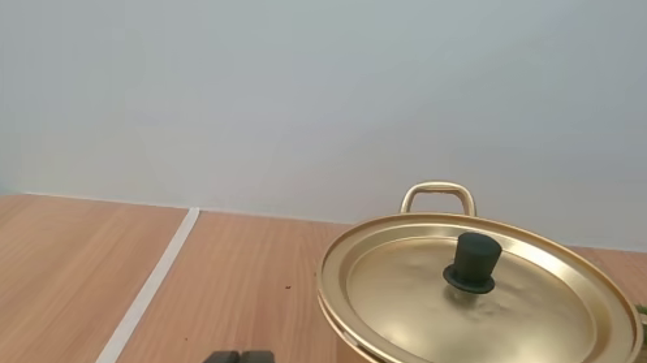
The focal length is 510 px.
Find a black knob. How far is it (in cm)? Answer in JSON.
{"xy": [474, 260], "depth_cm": 26.8}
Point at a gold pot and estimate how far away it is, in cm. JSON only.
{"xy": [475, 362], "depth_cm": 23.3}
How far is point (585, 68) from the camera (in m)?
0.401
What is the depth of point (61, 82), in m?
0.448
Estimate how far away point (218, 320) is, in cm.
36.1
